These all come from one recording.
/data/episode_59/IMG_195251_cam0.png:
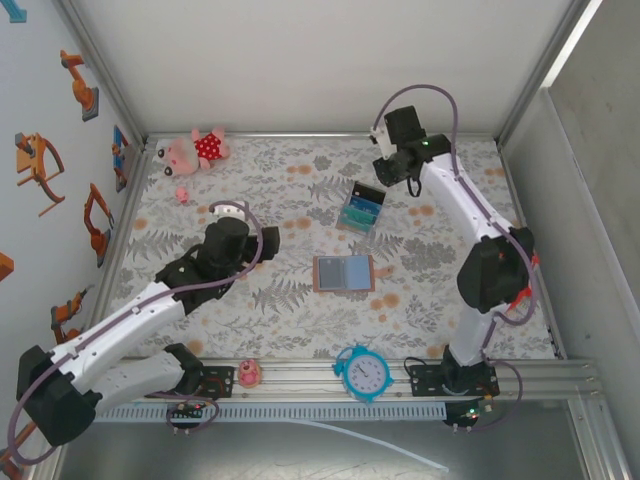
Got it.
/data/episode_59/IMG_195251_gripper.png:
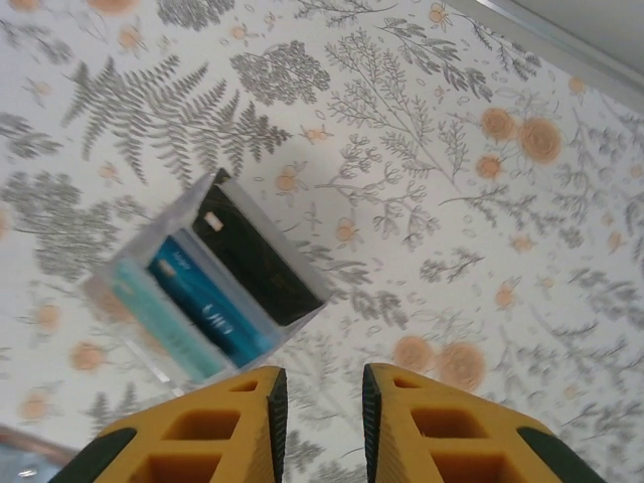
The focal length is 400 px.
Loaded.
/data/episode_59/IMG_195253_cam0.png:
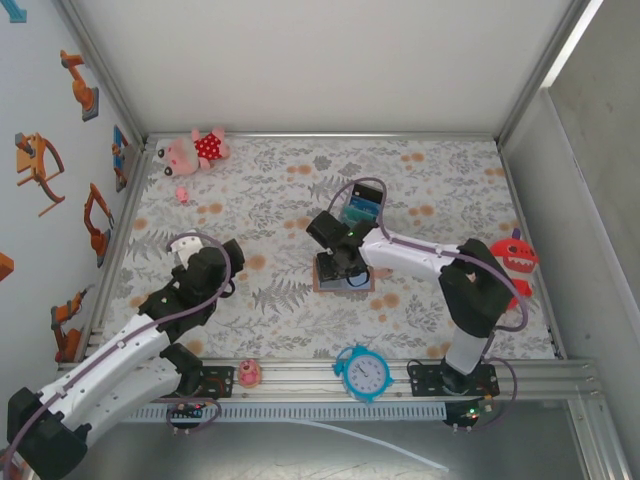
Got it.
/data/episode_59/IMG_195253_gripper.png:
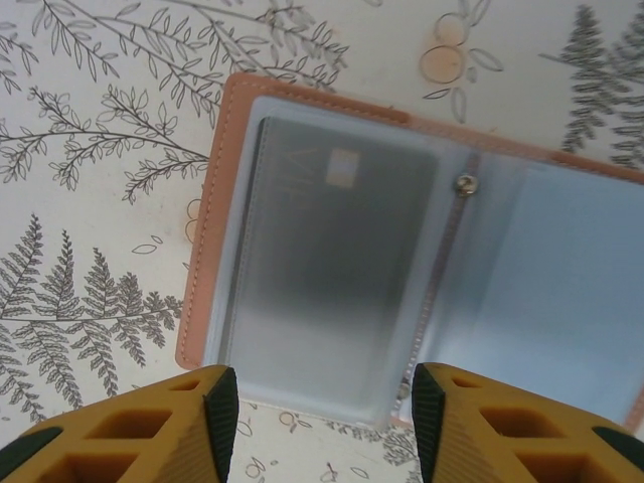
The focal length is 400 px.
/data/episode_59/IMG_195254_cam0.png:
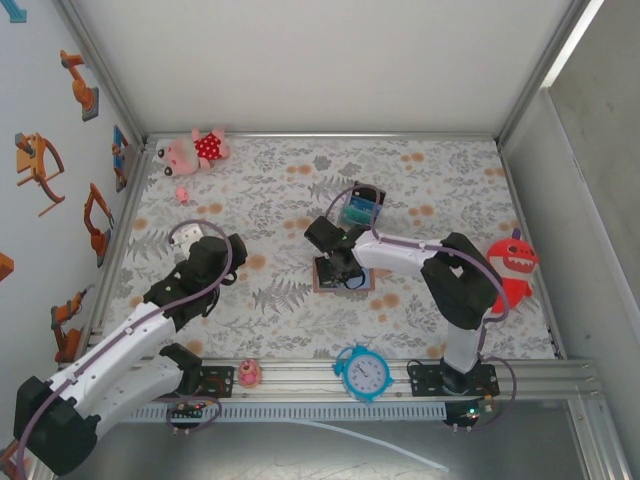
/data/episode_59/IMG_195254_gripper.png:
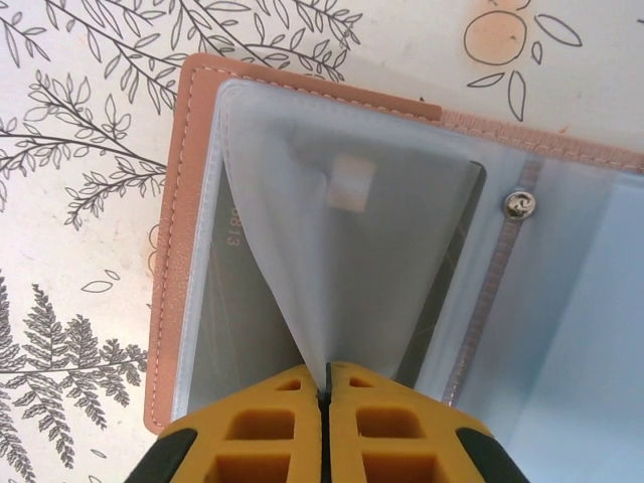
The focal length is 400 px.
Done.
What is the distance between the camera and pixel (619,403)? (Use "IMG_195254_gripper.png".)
about 99 mm
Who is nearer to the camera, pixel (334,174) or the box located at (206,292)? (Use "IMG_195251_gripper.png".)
the box located at (206,292)
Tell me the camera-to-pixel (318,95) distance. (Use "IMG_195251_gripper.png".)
about 308 mm
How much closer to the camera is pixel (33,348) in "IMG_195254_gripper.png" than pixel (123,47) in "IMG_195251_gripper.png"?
170 mm
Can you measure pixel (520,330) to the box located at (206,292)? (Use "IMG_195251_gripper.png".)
about 245 mm
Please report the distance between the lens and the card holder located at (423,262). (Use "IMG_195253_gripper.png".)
about 129 mm
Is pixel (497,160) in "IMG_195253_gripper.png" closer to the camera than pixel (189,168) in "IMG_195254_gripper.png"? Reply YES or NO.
NO
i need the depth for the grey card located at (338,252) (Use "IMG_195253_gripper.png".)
about 125 mm
